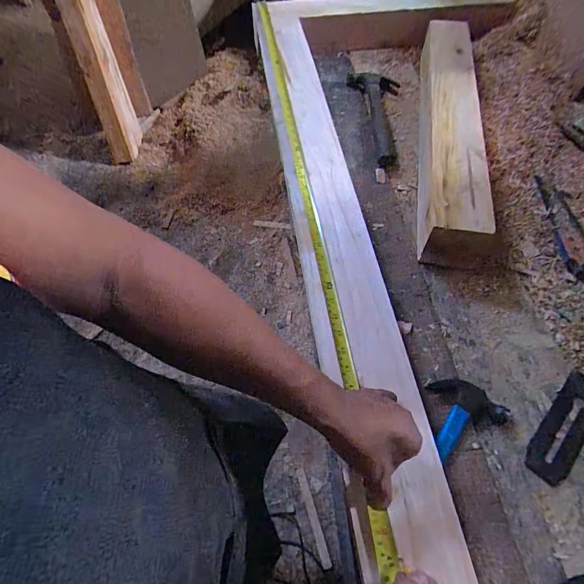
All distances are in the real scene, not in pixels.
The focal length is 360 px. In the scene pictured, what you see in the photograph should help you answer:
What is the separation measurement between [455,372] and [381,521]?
239 mm

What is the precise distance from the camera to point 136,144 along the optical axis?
1886mm

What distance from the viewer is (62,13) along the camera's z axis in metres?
1.62

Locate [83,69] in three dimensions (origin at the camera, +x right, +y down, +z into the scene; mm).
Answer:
(-969, -1035, 1680)

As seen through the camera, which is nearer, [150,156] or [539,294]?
[539,294]

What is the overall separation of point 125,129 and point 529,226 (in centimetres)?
190.1

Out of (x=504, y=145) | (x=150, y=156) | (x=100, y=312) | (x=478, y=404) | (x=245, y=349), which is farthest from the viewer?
(x=150, y=156)

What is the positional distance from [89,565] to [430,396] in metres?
0.42

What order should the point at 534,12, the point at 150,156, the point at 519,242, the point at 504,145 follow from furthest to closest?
the point at 150,156 > the point at 534,12 > the point at 504,145 > the point at 519,242

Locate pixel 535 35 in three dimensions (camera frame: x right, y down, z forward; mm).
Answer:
(587, -618, 871)

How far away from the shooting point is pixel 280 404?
1.134 ft

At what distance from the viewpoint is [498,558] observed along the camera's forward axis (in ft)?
1.34

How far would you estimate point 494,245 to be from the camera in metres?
0.65

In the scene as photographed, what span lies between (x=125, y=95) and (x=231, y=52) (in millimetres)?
662

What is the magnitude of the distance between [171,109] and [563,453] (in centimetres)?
227.5

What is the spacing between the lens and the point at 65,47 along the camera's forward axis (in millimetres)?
1723

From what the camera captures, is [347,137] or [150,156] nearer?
[347,137]

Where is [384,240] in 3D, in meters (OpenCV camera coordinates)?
(0.166, -0.093, 0.651)

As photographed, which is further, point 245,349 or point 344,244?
point 344,244

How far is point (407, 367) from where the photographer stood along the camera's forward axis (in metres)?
0.47

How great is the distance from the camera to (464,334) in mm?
563

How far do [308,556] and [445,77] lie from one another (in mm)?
1245

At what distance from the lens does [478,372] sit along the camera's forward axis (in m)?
0.53
